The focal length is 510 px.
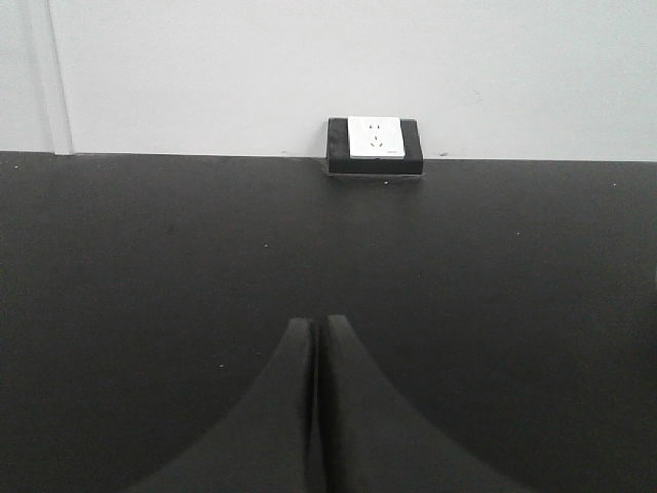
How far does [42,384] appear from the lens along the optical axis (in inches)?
13.44

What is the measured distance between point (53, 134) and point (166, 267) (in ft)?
1.525

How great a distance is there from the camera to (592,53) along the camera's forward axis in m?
0.801

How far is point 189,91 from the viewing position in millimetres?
806

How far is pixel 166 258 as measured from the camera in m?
0.509

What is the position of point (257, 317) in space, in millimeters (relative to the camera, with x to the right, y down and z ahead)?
(-49, 78, 418)

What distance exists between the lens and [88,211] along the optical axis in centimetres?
61.3

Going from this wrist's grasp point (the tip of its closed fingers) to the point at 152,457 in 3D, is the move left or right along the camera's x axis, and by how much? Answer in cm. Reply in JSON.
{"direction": "left", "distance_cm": 9.3}

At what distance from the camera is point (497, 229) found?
598mm

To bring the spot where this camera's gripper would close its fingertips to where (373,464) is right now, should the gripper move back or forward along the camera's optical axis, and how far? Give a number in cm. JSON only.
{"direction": "back", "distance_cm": 5.8}

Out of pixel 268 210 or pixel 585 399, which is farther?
pixel 268 210

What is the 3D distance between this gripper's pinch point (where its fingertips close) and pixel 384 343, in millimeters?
283

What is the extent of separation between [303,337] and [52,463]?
25.5cm

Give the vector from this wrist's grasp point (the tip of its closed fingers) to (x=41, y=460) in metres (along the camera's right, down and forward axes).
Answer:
(-0.155, 0.103, 0.166)

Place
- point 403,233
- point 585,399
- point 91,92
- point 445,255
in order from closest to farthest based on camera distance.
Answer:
point 585,399 → point 445,255 → point 403,233 → point 91,92

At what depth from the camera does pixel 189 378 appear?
350 mm

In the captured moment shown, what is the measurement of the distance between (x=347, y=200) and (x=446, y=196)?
5.44 inches

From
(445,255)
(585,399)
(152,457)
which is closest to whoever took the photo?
(152,457)

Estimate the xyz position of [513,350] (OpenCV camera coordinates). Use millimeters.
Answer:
(151, 97, 389)

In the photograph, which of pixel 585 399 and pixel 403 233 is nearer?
pixel 585 399

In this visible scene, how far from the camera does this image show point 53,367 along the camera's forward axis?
0.357m

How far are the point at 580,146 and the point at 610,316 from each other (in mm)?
519

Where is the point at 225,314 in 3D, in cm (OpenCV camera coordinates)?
(-7.6, 7.6, 42.2)

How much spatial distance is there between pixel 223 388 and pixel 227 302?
4.16 inches

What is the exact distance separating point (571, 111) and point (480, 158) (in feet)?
0.524

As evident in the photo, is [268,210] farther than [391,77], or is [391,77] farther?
[391,77]

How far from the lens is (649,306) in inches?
17.76
